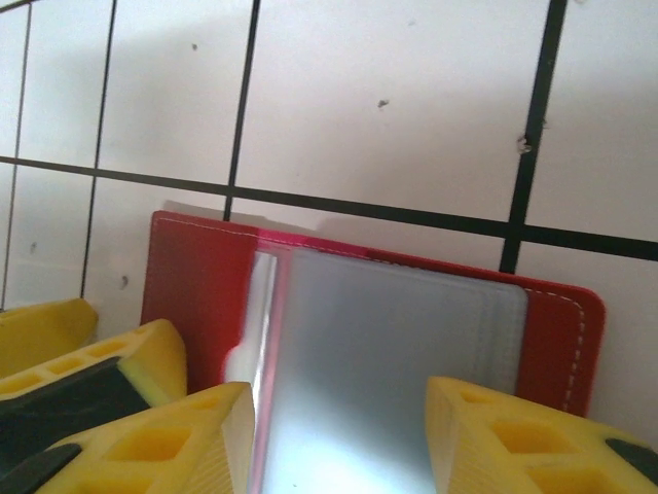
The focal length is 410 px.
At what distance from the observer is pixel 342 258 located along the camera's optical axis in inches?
4.87

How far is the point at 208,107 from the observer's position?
16.0cm

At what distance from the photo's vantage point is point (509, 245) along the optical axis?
9.9 cm

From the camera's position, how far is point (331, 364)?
0.12 m

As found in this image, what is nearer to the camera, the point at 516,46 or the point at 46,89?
the point at 516,46

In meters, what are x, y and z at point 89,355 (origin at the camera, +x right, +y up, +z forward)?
(-0.073, -0.032, 0.123)

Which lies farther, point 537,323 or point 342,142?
point 342,142

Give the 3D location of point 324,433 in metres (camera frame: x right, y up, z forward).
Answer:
(-0.001, -0.056, 0.125)

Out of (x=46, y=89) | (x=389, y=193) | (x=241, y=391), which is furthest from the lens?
(x=46, y=89)

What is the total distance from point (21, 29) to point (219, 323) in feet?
0.84

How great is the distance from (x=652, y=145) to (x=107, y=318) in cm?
21.6

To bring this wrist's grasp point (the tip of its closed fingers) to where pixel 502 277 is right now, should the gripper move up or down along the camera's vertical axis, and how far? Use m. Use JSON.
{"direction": "up", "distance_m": 0.028}

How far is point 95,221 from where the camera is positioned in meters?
0.20

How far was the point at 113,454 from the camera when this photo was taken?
64 mm

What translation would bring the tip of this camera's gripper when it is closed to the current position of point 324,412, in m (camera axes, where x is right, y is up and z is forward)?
(-0.003, -0.015, 0.032)

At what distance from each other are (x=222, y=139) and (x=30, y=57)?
0.624ft

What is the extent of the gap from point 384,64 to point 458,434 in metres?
0.10

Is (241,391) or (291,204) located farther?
(291,204)

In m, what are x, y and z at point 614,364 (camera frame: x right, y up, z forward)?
(0.062, -0.025, 0.087)

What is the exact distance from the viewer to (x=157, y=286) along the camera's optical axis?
0.553 feet

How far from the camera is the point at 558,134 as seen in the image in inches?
3.68

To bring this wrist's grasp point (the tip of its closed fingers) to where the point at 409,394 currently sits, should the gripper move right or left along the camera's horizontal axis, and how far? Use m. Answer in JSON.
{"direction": "right", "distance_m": 0.020}

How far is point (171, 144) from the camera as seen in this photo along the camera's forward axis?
172mm

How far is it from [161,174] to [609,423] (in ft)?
0.57

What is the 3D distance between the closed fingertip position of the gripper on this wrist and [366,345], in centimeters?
2.7

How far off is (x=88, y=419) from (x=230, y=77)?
0.402 ft

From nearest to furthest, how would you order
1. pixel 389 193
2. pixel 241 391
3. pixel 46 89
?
pixel 241 391, pixel 389 193, pixel 46 89
